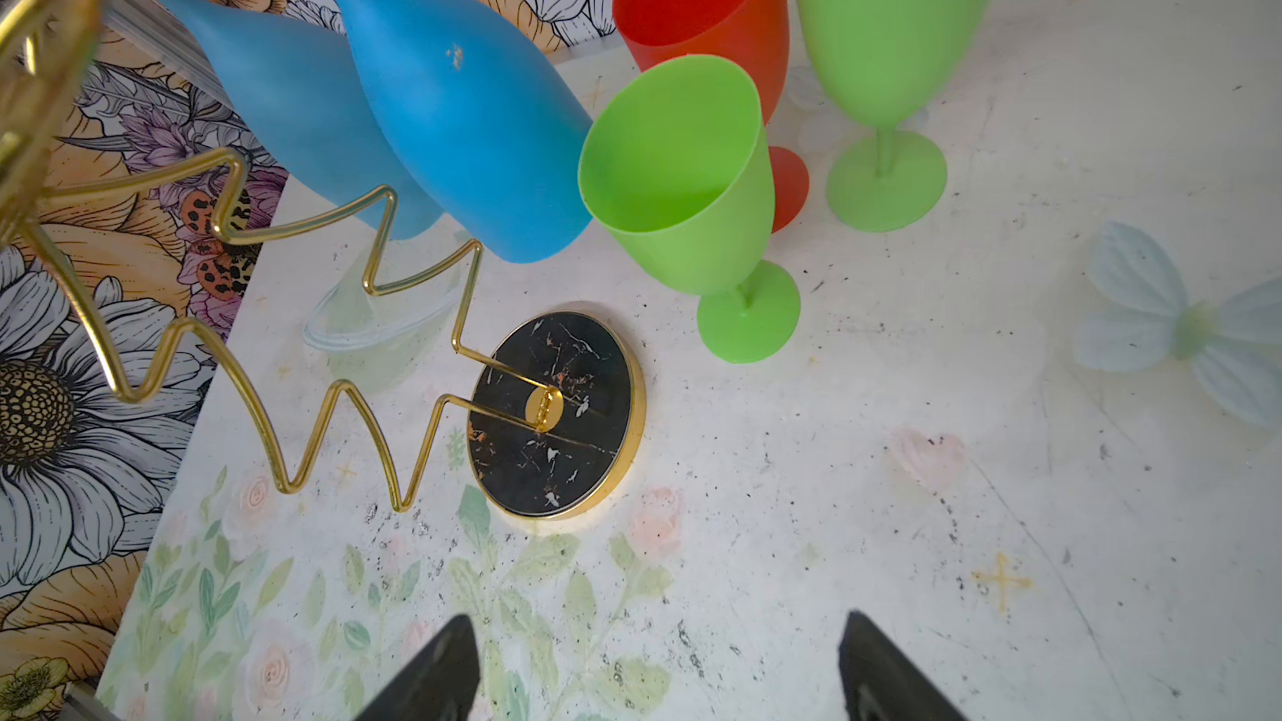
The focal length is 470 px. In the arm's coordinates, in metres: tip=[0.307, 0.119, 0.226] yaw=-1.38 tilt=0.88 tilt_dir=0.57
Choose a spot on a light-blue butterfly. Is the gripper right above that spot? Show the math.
Light-blue butterfly: at (1159, 312)
Spot straight below the gripper: (799, 575)
Offset right in the image ~ 0.198 m
Offset up in the image ~ 0.124 m
Image right, in the arm's axes = (cos(yaw), sin(yaw)) = (cos(-1.38), sin(-1.38)) = (0.190, -0.982)
Image up, in the arm's axes = (-sin(yaw), cos(yaw)) = (0.982, 0.190)
Move = offset right * image right + offset up * image up = 0.198 * (0.190, -0.982) + 0.124 * (0.982, 0.190) = (0.159, -0.171) m
Target = tip + move = (0.307, 0.119) + (0.159, -0.171) = (0.466, -0.052) m
Distance to move = sqrt(0.159**2 + (-0.171)**2) = 0.233 m
Lined up (within 0.02 m)? 0.233 >= 0.02, so no
